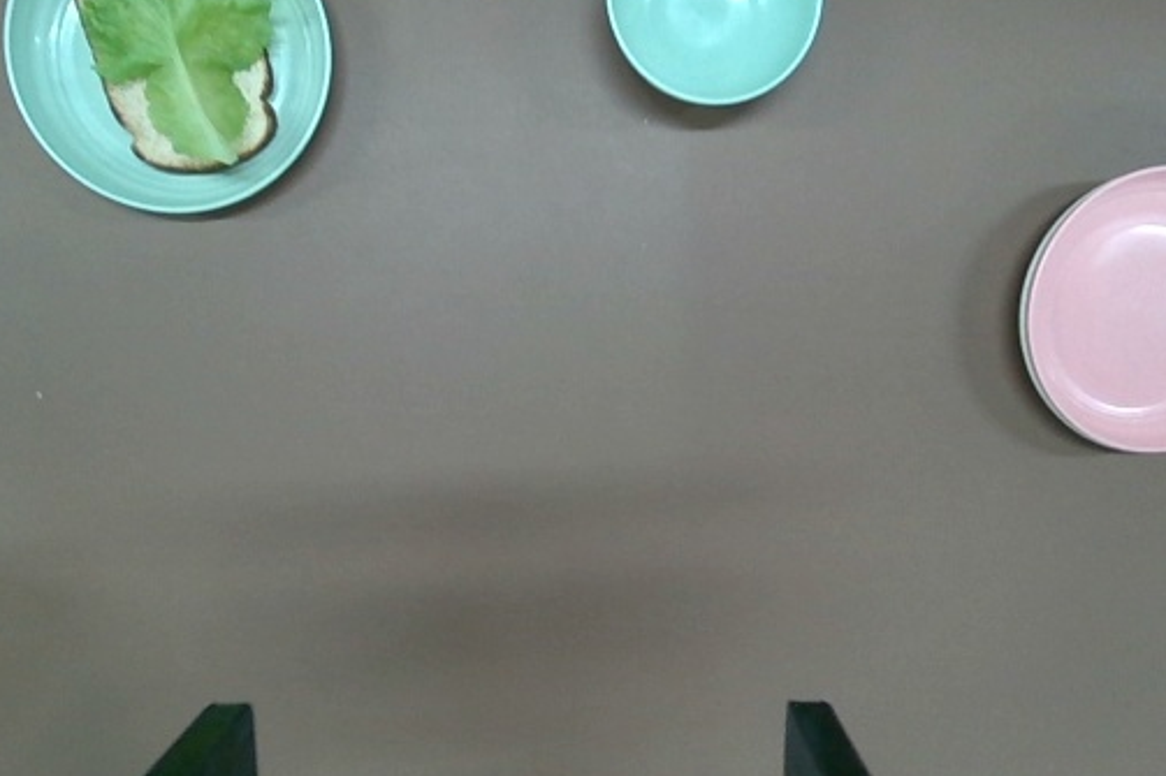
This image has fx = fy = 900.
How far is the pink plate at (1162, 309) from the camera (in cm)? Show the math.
Real size ≈ 19.9 cm
Edge pixels: (1160, 167), (1160, 452)
Apparent size = 452 - 167 = 285 px
Distance from the camera = focal length * real size / apparent size = 900 * 19.9 / 285 = 62.8 cm
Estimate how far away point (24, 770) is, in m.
0.63
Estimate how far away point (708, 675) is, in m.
0.65
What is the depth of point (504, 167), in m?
0.60
